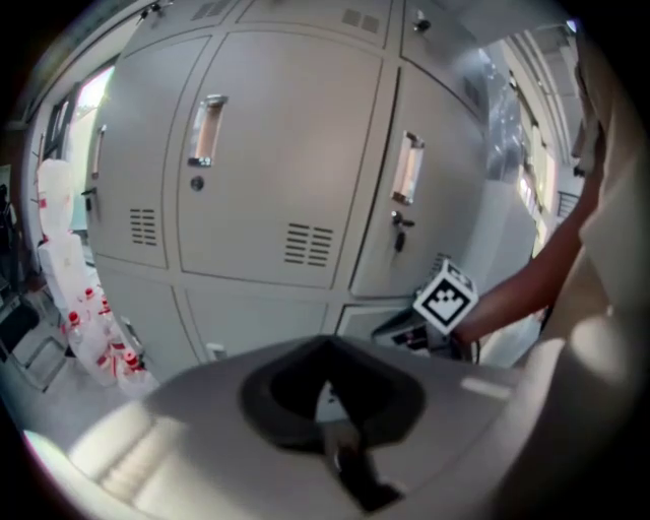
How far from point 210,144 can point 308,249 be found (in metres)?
0.20

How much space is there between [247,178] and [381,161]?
18.9cm

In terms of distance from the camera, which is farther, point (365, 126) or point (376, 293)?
point (376, 293)

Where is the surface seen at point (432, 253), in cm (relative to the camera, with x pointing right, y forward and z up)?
(20.8, 26.5, 1.3)

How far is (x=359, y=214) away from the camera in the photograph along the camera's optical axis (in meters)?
0.22

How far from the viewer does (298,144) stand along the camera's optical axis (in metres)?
0.17

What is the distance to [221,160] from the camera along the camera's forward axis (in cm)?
15.6

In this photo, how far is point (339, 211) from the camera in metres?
0.21

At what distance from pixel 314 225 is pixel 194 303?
0.25m

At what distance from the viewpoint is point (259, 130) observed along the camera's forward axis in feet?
0.50

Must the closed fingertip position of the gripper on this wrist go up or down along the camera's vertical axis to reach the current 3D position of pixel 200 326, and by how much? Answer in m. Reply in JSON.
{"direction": "down", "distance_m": 0.079}

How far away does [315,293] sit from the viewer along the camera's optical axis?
9.97 inches

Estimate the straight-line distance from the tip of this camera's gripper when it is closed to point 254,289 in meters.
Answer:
0.17

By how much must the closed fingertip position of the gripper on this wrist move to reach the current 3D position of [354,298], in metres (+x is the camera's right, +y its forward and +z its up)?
(0.045, 0.163, -0.017)

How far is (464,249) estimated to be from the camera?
29.3cm

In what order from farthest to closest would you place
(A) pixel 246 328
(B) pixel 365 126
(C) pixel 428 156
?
(A) pixel 246 328, (C) pixel 428 156, (B) pixel 365 126

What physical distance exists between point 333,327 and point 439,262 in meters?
0.26

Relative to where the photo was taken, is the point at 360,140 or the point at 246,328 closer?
the point at 360,140

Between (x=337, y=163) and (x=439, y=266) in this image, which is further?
(x=439, y=266)

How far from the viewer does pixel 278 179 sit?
0.594 ft

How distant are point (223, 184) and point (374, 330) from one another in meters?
0.36

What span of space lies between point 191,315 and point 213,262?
13.5cm

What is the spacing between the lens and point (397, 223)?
0.22 metres

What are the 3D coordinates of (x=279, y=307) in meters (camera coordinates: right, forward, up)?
(-0.080, 0.251, -0.082)

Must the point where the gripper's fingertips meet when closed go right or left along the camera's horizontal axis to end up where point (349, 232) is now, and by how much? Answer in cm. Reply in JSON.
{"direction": "right", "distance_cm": 2.8}

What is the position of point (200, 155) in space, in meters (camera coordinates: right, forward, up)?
(-0.168, 0.146, 0.140)

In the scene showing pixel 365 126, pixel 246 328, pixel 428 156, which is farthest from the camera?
pixel 246 328
